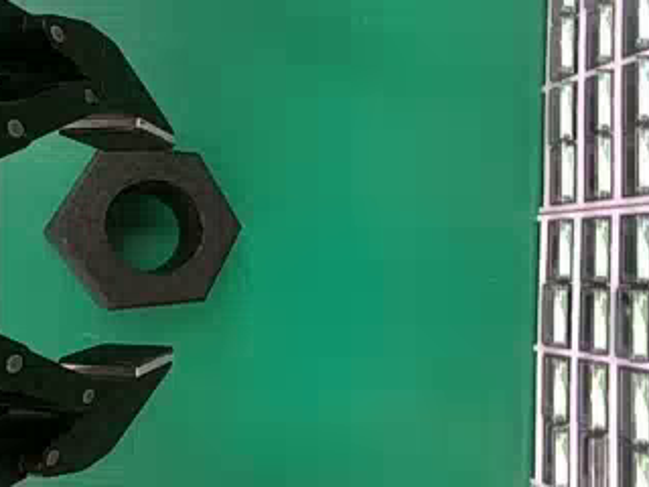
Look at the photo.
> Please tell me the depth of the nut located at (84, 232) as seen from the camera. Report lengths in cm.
23 centimetres
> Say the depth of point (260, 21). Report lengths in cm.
34 centimetres
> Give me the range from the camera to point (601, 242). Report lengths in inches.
18 inches
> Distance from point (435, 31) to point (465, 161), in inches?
5 inches
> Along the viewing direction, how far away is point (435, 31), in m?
0.44 metres
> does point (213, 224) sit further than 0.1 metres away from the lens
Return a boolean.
True
